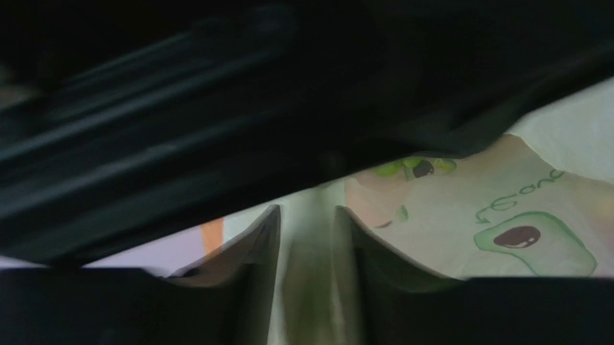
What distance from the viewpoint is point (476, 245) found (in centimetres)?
21.3

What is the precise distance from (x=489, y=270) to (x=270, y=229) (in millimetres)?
168

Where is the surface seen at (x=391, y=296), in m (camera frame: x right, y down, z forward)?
(0.012, 0.018, 0.047)

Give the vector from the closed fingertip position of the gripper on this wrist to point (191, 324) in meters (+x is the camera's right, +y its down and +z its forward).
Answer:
(-0.016, 0.002, -0.105)

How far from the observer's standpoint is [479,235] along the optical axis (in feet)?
0.71

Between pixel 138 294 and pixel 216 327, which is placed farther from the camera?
pixel 216 327

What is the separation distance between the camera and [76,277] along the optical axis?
0.03 m

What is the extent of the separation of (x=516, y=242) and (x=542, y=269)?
21mm

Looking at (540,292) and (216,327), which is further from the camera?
(216,327)

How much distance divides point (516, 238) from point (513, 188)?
1.45 inches

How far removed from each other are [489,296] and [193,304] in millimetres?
37

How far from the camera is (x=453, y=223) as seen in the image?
8.79 inches

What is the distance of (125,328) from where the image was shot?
0.03m

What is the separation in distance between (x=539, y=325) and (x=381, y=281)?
0.04 meters

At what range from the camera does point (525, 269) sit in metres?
0.20

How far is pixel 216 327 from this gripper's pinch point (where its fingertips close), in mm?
97

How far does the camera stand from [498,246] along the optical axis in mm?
211

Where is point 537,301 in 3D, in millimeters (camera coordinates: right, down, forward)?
(23, 13, 31)

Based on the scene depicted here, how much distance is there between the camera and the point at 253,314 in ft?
0.23

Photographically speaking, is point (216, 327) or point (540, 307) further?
point (216, 327)

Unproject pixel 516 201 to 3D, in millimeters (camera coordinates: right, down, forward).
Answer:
(146, 19, 220)

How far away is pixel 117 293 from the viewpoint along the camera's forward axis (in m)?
0.03

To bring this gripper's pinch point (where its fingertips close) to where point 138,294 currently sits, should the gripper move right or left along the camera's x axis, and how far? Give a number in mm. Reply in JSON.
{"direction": "left", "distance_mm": 17}
